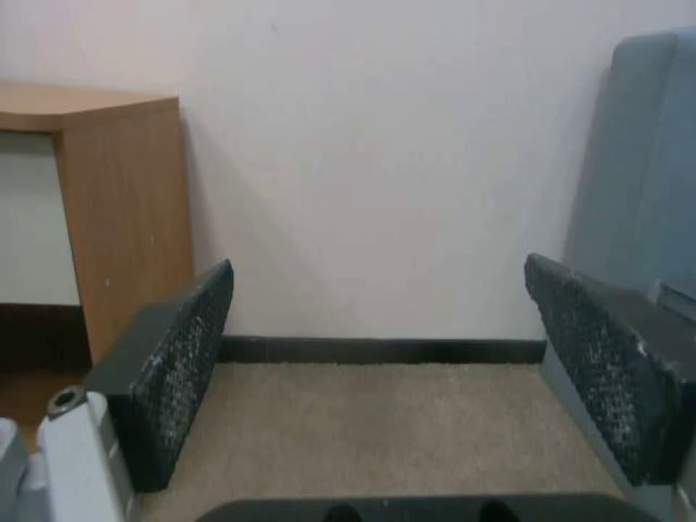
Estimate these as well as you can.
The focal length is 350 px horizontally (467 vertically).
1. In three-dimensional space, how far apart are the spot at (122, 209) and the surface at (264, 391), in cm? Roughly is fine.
42
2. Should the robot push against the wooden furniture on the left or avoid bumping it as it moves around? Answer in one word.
Avoid
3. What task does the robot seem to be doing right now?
No clear task; the gripper is open and empty.
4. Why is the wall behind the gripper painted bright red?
It isn't red; the wall is whitish.
